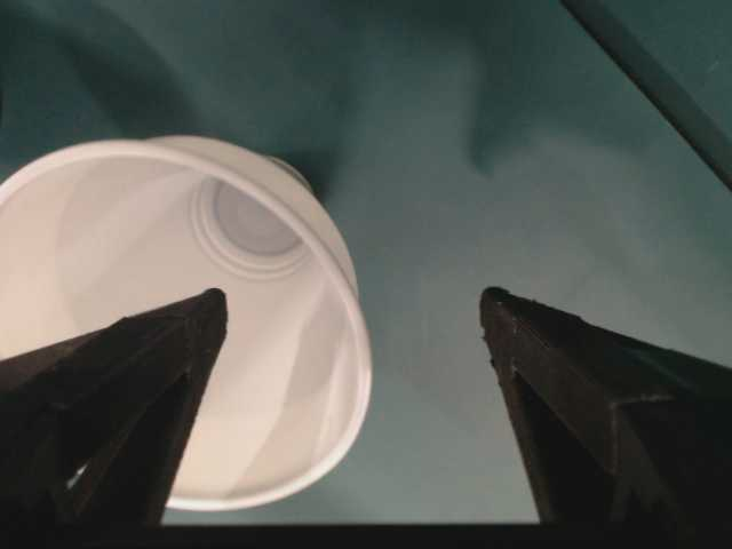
> Find the distance between the spot at (665, 313) and the camera.
Around 0.203 m
> Find the distance between the spot at (336, 221) and the camera.
Around 0.200 m
> Find the distance between the spot at (182, 29) and the camera.
Around 0.181 m
> Find the distance between the spot at (281, 136) and the camera.
Around 0.191 m
> Find the distance between the spot at (132, 79) and the camera.
Around 0.188 m
> Find the distance between the spot at (189, 31) and the camera.
Around 0.181 m
> Does the spot at (40, 53) sit beyond the 0.5 m mark from the camera?
No
